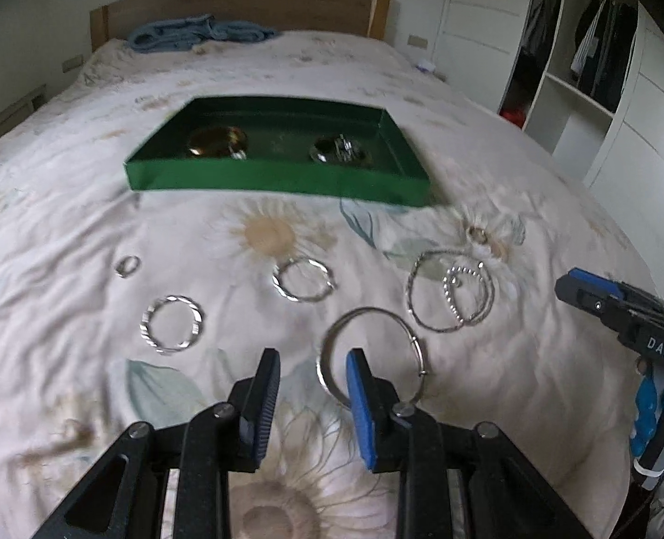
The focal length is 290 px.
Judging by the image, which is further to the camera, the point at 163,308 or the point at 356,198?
the point at 356,198

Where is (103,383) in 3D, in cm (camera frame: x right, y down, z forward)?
(-13.6, 6.8, 12.0)

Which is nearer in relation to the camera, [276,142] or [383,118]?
[276,142]

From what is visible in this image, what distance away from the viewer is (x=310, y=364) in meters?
0.155

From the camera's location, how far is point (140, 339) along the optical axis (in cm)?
14.3

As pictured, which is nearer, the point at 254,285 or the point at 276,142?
the point at 254,285

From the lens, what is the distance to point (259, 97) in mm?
361

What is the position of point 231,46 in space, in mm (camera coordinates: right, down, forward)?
(-454, -1072, 988)

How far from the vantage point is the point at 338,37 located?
1.144 m

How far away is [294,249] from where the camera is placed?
0.206 meters

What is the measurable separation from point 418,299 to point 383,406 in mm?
125

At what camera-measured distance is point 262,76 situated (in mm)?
579

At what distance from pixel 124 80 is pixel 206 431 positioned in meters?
1.241

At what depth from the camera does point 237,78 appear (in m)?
0.561

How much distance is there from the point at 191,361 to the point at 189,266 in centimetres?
7.0

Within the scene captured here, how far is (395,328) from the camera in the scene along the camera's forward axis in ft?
0.584

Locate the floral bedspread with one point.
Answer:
[62, 228]

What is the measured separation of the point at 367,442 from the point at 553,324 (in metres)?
0.237
